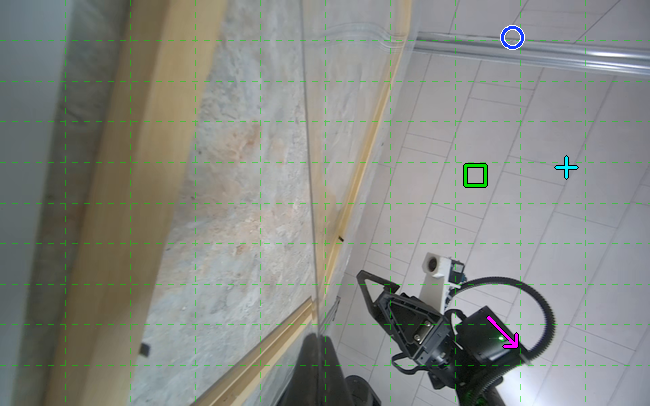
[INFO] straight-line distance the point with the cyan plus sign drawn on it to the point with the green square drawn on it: 7.4 inches.
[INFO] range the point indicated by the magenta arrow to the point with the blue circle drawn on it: 24.7 inches.
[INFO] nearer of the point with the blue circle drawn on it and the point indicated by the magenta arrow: The point indicated by the magenta arrow.
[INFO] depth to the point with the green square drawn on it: 24.1 inches.
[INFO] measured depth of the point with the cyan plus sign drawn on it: 21.7 inches.
